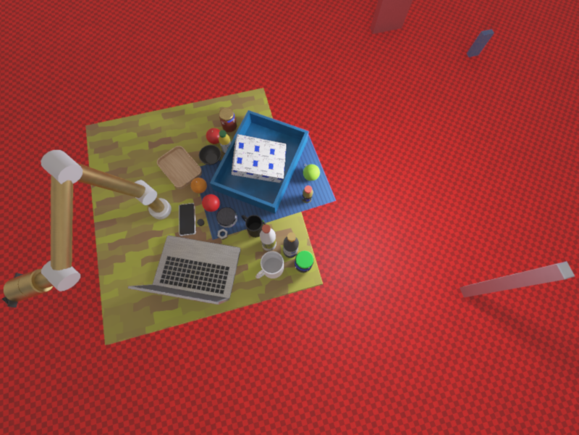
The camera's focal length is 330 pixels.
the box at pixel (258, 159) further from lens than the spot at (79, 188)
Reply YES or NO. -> NO
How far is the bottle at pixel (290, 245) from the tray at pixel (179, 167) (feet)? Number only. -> 2
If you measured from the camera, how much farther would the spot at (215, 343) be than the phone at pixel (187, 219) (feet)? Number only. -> 2
